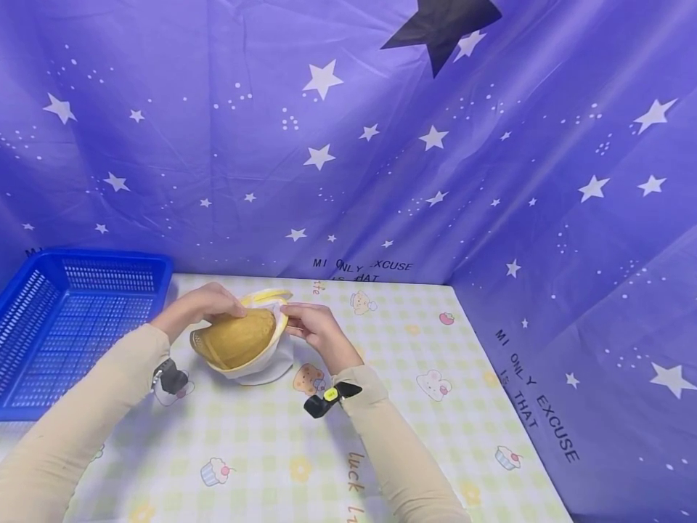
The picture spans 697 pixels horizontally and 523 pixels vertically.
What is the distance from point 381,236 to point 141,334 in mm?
535

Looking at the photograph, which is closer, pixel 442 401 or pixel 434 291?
pixel 442 401

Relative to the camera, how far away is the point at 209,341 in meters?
0.527

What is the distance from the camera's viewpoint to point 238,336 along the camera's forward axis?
537mm

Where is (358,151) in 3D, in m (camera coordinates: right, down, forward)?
(0.015, -0.198, 0.561)

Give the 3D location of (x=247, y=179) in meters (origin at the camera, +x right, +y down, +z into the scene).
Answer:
(-0.169, -0.152, 0.556)

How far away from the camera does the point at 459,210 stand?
760 millimetres

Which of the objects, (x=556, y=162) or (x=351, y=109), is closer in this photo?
(x=351, y=109)

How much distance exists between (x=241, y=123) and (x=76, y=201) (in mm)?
355

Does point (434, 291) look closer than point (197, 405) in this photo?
No

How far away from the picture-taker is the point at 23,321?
1.746 feet

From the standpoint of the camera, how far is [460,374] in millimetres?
766

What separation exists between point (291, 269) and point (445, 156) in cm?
42.7

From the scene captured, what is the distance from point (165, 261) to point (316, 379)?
1.304ft

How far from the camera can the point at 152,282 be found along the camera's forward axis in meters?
0.676

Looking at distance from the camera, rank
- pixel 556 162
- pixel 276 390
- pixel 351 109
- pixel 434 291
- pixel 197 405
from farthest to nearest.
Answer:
pixel 434 291 → pixel 556 162 → pixel 276 390 → pixel 197 405 → pixel 351 109

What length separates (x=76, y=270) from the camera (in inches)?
24.58

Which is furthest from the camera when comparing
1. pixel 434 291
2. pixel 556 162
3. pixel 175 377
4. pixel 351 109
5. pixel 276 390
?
pixel 434 291

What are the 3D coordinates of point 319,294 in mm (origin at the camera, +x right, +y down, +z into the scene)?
(-71, 90, 829)

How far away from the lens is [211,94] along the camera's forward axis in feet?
1.477

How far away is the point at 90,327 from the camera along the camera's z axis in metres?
0.602

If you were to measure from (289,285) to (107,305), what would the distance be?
39.6 centimetres

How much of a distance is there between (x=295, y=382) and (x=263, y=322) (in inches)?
6.55
